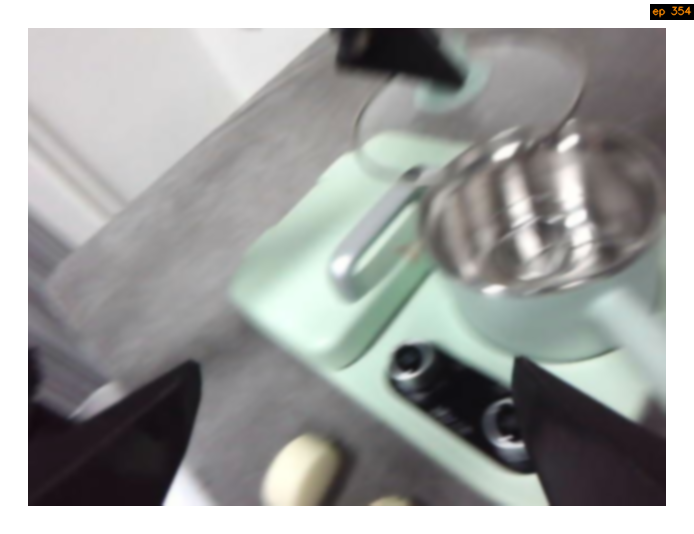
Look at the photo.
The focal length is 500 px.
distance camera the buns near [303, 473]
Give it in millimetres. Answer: Approx. 389 mm
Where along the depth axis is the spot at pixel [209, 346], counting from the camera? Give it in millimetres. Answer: Approx. 567 mm
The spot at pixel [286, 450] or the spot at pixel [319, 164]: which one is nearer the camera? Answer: The spot at pixel [286, 450]
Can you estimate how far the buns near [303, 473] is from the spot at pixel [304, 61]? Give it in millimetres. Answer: Approx. 802 mm
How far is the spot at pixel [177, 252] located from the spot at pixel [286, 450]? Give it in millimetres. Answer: Approx. 401 mm
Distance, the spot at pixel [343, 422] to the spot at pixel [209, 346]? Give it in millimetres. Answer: Approx. 202 mm
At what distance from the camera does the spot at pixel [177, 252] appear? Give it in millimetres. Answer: Approx. 716 mm
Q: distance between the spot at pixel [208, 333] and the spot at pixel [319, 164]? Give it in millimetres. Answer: Approx. 286 mm
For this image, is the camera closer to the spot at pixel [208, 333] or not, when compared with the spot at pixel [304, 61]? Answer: Yes
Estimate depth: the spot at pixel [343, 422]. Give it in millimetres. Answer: Approx. 441 mm
